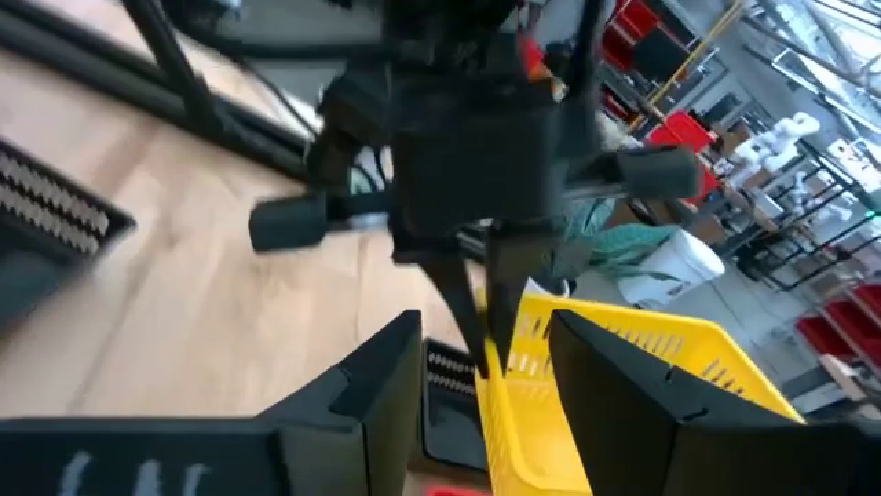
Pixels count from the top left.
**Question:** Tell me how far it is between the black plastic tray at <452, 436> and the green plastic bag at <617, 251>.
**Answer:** 29.3 centimeters

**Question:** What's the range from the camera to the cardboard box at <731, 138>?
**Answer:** 319.3 centimeters

